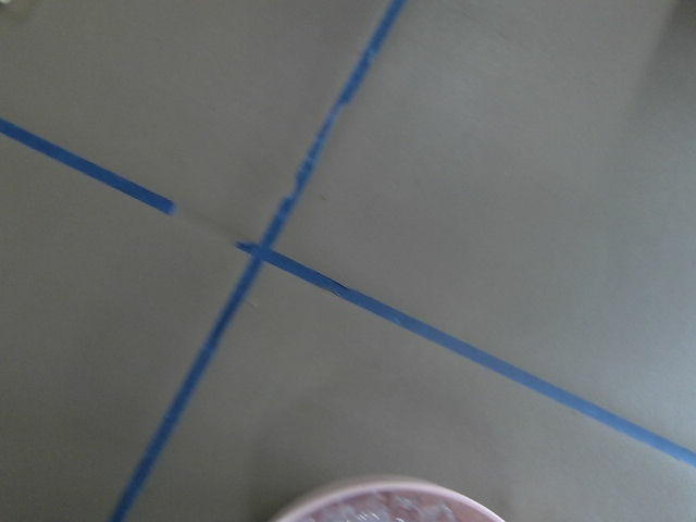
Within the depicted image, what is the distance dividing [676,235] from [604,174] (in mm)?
78

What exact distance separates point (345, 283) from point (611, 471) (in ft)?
0.812

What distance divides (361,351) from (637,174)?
266 millimetres

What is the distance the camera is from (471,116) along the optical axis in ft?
1.303

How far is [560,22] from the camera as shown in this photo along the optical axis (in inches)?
16.31

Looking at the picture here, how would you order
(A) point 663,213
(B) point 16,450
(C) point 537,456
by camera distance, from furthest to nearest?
(A) point 663,213
(C) point 537,456
(B) point 16,450

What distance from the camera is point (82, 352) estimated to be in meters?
0.348

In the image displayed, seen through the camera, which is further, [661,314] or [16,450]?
[661,314]

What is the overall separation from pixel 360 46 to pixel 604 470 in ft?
1.232

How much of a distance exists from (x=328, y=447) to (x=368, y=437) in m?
0.029

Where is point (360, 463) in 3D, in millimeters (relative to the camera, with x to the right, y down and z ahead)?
(8, 146, 360)

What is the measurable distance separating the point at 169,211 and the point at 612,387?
0.360 m

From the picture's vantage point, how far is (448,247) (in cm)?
38.4

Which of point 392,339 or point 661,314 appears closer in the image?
point 392,339

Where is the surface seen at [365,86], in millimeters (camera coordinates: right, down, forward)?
(13, -134, 391)

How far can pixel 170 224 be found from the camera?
0.364 metres

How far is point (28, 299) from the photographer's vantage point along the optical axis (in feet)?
1.141

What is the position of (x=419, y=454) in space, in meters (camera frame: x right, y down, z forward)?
(0.051, 0.141, 0.365)

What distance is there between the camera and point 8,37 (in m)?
0.365

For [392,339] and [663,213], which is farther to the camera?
[663,213]

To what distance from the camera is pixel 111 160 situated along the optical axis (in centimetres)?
36.4

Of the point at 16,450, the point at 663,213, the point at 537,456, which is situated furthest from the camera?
the point at 663,213

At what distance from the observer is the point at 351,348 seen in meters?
0.368
